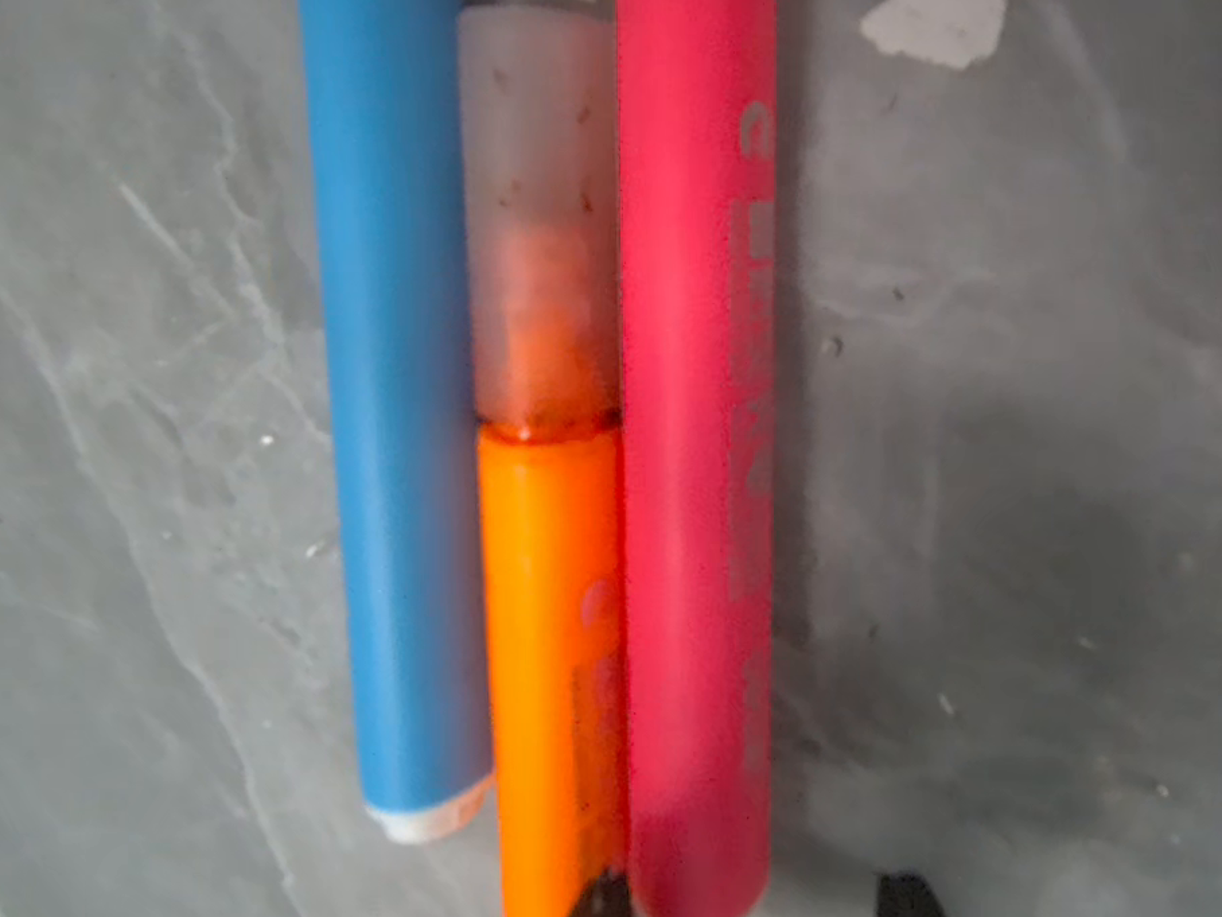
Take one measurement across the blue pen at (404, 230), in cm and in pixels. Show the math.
Actual size ≈ 1.4 cm
Edge pixels: (318, 236), (464, 226)
Size in pixels = √((464 - 318)² + (236 - 226)²) = 146 px
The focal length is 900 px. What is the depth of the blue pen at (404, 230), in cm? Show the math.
Depth = focal length · actual size / size in pixels = 900 · 1.4 / 146 = 8.6 cm
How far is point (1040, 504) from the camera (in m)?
0.097
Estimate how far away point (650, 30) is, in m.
0.080
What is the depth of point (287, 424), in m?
0.107
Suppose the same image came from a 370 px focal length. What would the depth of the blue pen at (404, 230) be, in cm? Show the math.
Depth = focal length · actual size / size in pixels = 370 · 1.4 / 146 = 3.5 cm
